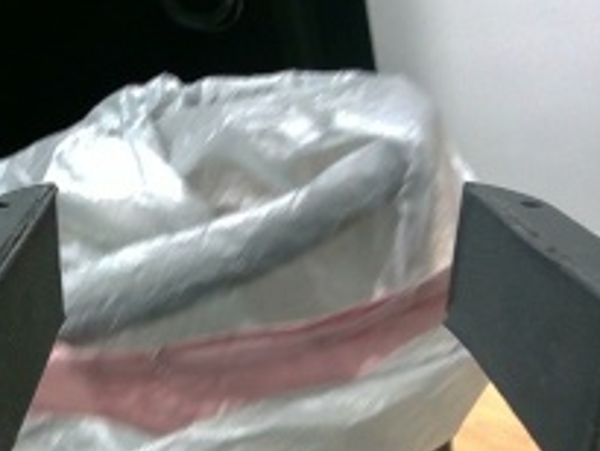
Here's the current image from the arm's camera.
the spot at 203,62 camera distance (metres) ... 1.7
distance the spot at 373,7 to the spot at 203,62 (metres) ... 0.5
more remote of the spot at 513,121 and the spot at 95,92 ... spot at 513,121
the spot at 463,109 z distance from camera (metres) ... 1.8
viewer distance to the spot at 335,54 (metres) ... 1.7
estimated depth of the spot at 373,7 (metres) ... 1.8
